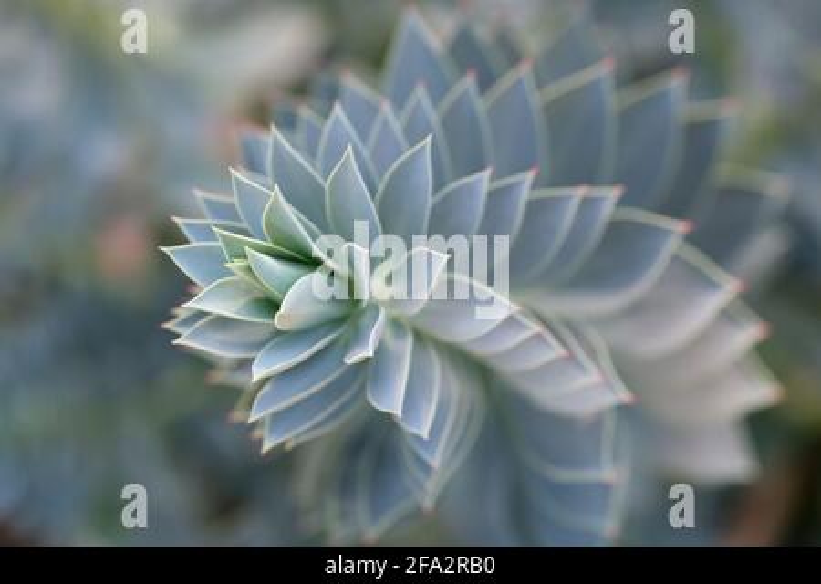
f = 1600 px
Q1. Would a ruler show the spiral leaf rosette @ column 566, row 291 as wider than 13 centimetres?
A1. nope

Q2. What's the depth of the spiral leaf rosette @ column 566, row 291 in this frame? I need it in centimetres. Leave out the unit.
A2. 20.2

